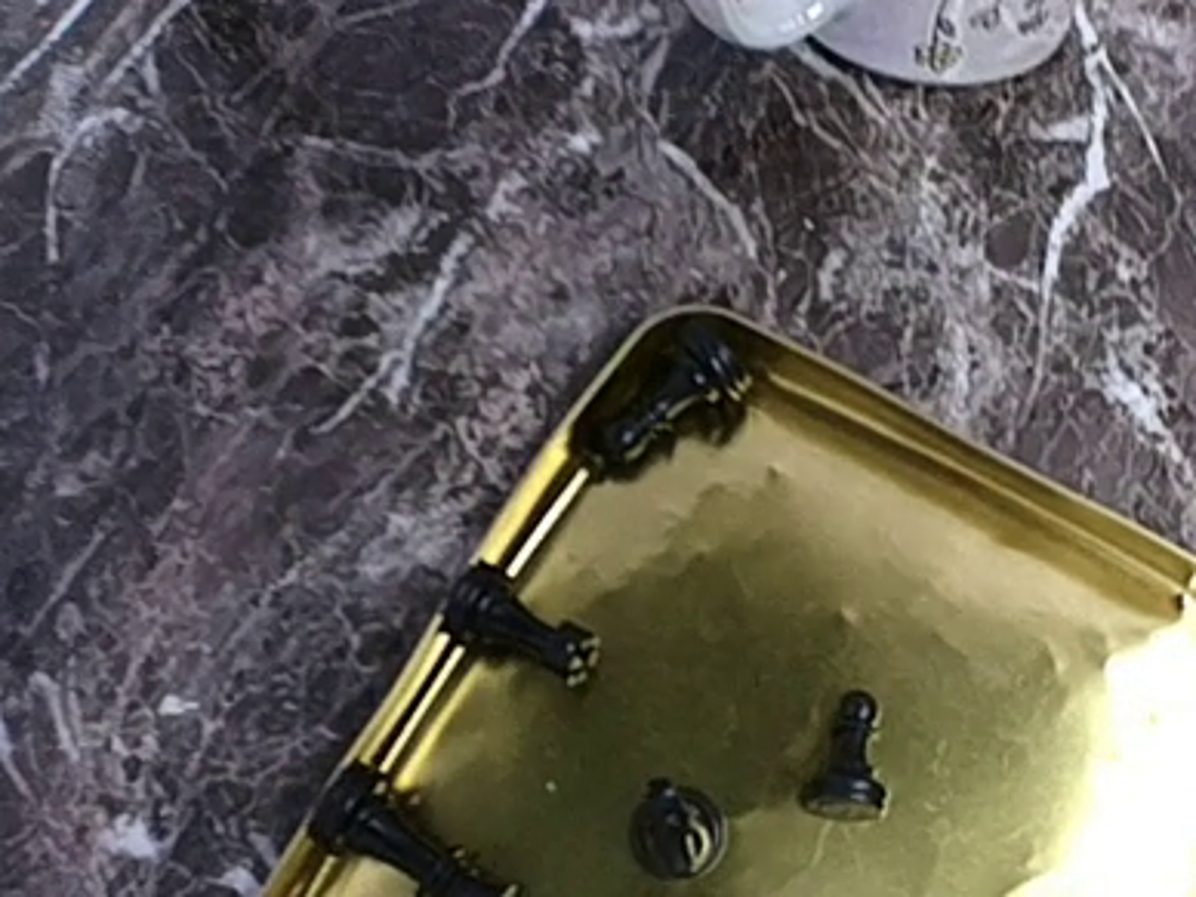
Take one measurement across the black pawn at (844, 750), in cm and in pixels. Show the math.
Physical size ≈ 2.4 cm
Opposite edges: (844, 695), (844, 821)
Size in the image = 821 − 695 = 126 px
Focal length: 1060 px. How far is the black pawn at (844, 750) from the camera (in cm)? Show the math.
Depth = focal length × physical size / size in the image = 1060 × 2.4 / 126 = 20.2 cm
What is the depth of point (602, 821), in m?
0.198
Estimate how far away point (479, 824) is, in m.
0.199
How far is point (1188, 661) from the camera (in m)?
0.200
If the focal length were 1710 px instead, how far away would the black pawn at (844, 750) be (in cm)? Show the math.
Depth = focal length × physical size / size in the image = 1710 × 2.4 / 126 = 32.6 cm
